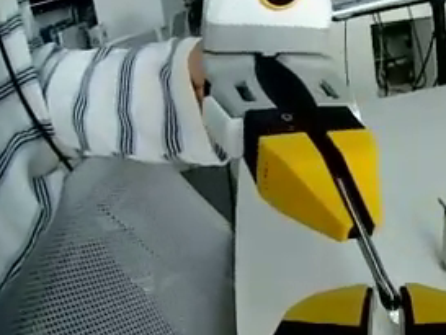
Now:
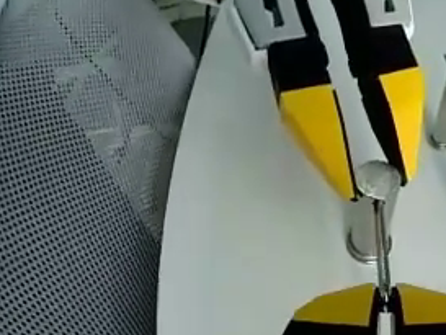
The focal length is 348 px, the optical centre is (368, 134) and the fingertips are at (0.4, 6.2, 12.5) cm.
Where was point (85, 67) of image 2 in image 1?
[140, 245]
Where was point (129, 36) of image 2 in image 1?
[170, 217]
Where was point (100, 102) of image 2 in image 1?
[158, 272]
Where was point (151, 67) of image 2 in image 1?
[194, 241]
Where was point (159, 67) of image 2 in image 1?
[202, 240]
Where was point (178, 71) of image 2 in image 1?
[219, 241]
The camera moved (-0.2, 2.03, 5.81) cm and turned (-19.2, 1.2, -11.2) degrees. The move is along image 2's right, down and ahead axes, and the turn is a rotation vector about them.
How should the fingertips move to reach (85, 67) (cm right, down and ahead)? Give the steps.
Match in image 1: (140, 245)
Lens distortion: too large to triangulate
Depth by eye ≈ 17.7 cm
Right of the camera ≈ -19.4 cm
Down from the camera ≈ -4.6 cm
Offset = (right, down, depth) − fingertips = (-19.4, -4.6, 17.7) − (0.4, 6.2, 12.5) = (-19.8, -10.8, 5.2) cm
Between the fingers? no
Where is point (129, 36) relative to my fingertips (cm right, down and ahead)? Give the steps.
Match in image 1: (170, 217)
Lens distortion: too large to triangulate
Depth by eye ≈ 22.4 cm
Right of the camera ≈ -19.2 cm
Down from the camera ≈ -7.9 cm
Offset = (right, down, depth) − fingertips = (-19.2, -7.9, 22.4) − (0.4, 6.2, 12.5) = (-19.6, -14.1, 9.9) cm
Between the fingers? no
